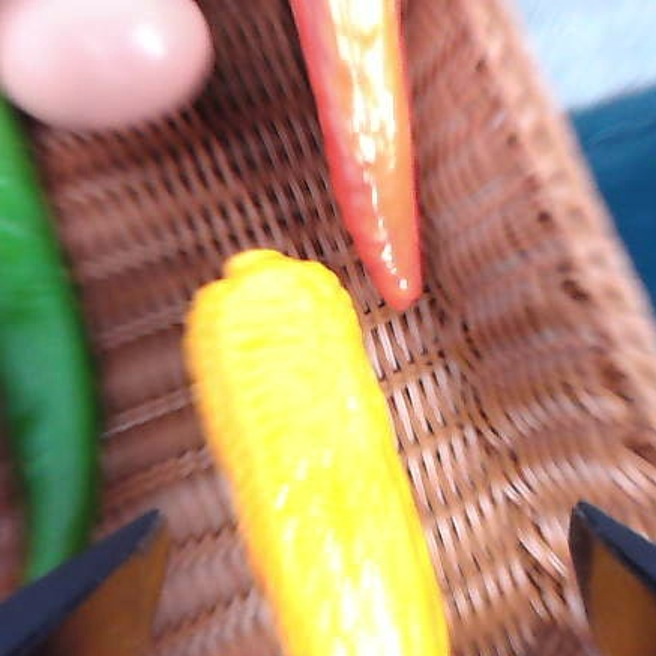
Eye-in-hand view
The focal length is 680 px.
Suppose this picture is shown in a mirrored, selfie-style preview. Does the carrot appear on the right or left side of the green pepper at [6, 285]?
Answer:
left
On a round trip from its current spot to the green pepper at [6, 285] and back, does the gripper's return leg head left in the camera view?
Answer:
no
